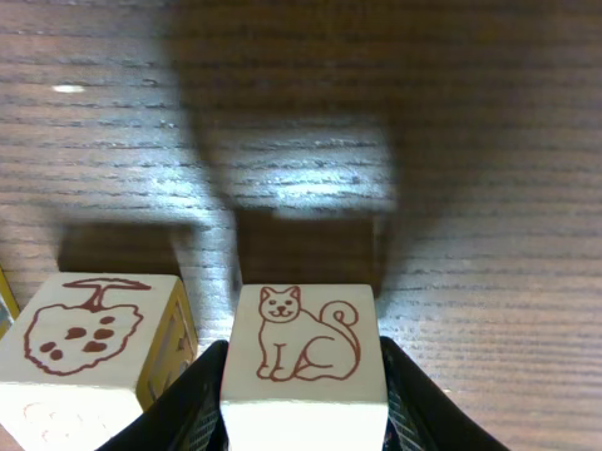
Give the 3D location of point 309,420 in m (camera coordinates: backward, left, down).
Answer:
(-0.075, -0.001, 0.036)

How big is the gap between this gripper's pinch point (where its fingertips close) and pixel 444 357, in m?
0.04

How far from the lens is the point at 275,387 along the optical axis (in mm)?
75

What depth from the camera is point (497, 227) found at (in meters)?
0.08

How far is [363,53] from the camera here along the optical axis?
65mm

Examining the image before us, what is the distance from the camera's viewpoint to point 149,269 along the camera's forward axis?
95 mm

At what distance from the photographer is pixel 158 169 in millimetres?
79

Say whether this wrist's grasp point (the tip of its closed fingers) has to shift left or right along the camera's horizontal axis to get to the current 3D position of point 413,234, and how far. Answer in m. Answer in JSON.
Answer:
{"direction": "right", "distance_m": 0.025}

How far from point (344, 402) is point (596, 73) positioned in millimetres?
70

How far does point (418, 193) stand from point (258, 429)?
0.06 metres

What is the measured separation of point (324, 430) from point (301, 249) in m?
0.04

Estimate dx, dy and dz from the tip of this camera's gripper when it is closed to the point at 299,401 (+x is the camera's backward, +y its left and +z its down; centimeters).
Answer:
(2.2, -0.1, -0.3)

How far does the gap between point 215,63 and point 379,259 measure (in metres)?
0.05

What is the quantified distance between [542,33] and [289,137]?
4.3 centimetres

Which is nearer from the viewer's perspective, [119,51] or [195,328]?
[119,51]

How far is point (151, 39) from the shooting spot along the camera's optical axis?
2.57 inches

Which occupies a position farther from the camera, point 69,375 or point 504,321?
point 504,321

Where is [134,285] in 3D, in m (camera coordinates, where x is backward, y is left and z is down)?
(-0.090, 0.037, 0.013)

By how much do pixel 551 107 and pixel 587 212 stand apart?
2.6cm

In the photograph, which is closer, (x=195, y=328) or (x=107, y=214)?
(x=107, y=214)

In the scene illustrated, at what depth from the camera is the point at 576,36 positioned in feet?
0.21

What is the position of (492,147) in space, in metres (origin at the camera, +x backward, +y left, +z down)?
(-0.074, -0.035, -0.014)

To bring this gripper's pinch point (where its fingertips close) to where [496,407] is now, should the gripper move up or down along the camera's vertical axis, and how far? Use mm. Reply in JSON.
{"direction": "down", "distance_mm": 21}

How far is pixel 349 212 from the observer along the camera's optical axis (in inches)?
3.29

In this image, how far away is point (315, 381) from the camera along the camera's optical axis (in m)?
0.08
